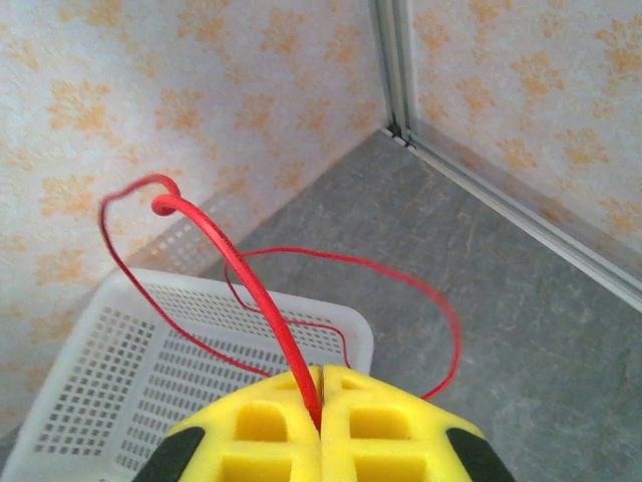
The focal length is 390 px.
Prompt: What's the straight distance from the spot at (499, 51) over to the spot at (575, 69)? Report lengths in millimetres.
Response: 83 mm

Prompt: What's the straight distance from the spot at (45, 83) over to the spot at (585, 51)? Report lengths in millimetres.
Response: 467 mm

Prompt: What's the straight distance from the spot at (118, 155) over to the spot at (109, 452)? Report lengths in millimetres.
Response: 348 mm

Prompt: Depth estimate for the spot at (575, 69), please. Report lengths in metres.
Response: Depth: 0.363 m.

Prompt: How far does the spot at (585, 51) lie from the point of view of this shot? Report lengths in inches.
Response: 13.5 in from the camera.

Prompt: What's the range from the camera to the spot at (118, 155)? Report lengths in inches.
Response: Approximately 15.9 in.

